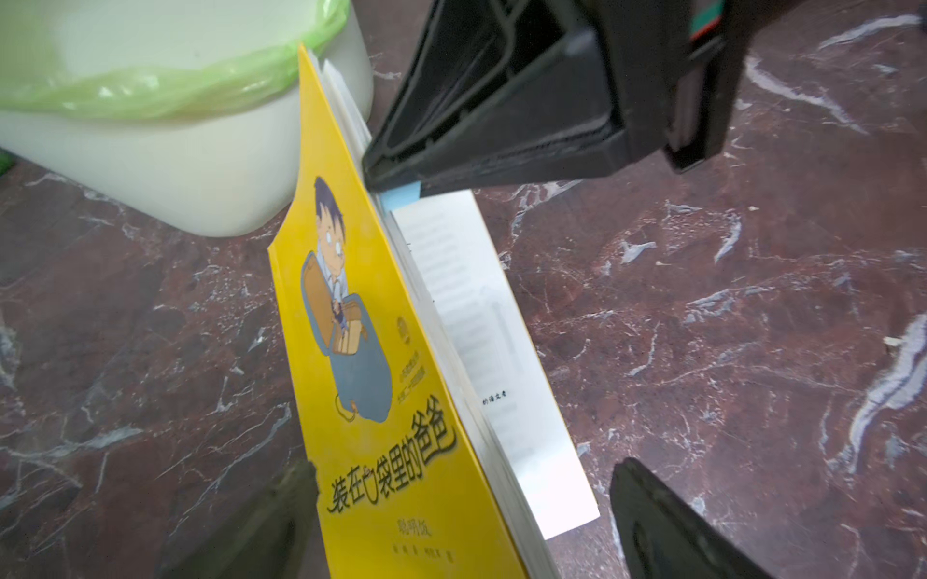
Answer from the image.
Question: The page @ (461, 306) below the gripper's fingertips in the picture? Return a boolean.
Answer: false

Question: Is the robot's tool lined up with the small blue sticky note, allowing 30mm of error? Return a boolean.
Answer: false

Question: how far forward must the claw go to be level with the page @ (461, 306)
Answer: 123mm

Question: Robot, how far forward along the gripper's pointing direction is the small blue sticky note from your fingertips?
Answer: 50mm

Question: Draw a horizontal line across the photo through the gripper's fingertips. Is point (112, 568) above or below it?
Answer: below

